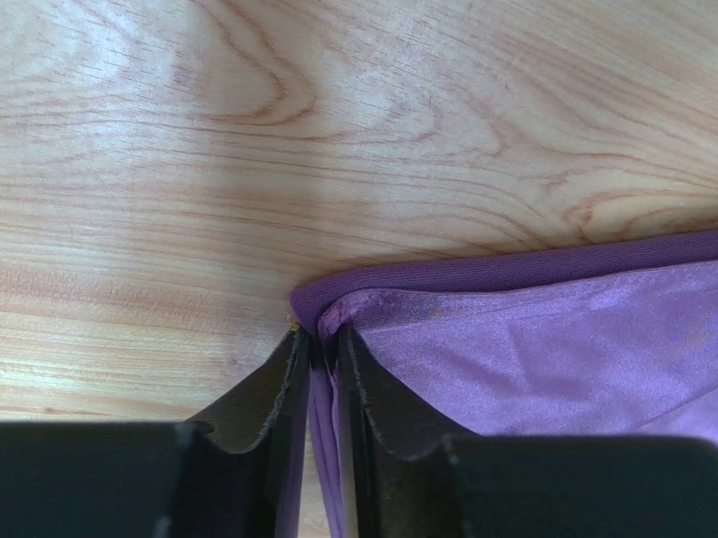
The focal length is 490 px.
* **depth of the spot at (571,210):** 5.4 inches
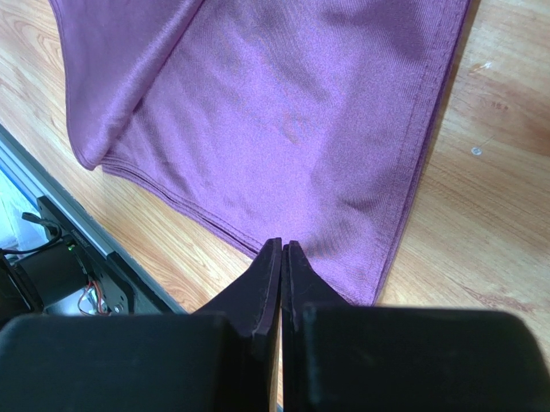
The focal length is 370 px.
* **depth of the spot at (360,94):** 5.6 inches
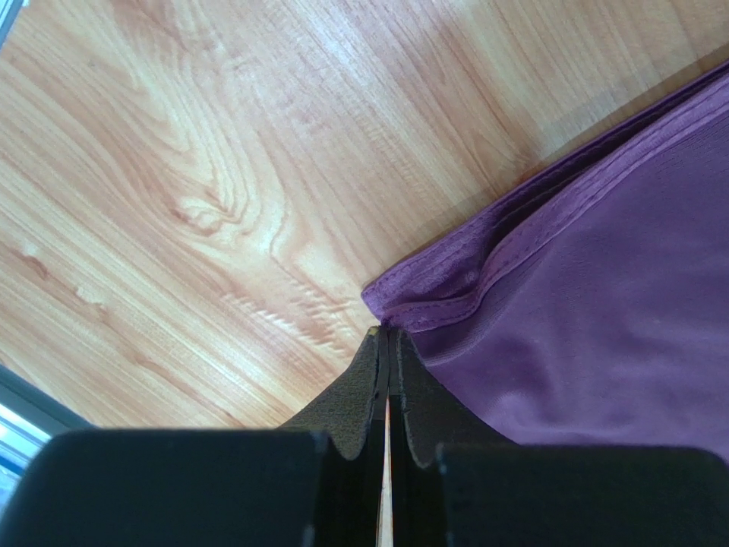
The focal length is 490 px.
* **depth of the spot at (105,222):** 6.9 inches
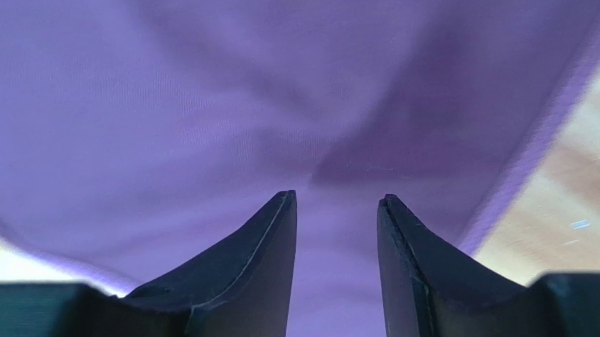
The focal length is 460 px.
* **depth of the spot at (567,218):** 6.2 inches
